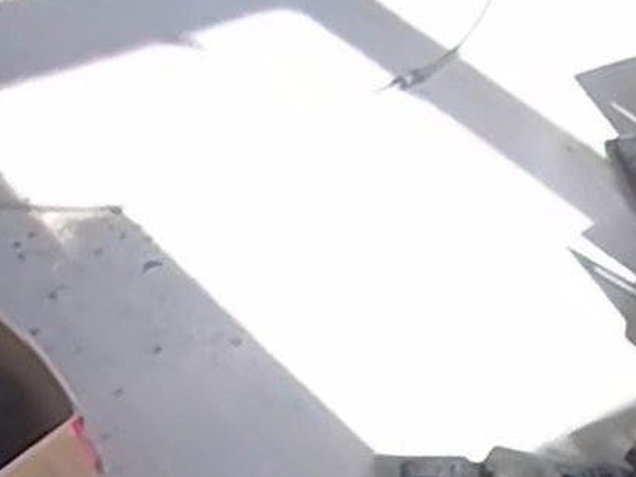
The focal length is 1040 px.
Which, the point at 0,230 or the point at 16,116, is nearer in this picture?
the point at 0,230

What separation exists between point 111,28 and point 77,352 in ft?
1.829

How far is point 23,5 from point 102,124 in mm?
236

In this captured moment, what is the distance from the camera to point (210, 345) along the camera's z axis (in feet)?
3.417

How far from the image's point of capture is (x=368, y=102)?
1273mm

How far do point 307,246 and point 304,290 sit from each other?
5.6 centimetres

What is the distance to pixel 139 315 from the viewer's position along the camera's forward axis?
42.05 inches

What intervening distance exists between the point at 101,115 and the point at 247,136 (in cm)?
17.1

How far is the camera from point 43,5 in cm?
140.8

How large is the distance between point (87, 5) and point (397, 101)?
0.444m

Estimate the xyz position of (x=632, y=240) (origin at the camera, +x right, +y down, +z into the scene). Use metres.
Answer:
(0.350, 0.001, 1.127)

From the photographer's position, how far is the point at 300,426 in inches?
38.95

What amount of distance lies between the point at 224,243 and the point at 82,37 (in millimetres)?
350

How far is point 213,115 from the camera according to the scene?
1.283 metres

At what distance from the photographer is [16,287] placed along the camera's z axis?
3.572 ft

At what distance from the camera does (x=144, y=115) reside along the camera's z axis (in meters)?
1.266

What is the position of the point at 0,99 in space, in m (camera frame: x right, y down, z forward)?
(-0.365, -0.160, 1.269)

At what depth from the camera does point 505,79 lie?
1263mm

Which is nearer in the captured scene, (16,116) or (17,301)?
(17,301)

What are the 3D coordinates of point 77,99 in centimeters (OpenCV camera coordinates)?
(-27.9, -16.3, 127.4)
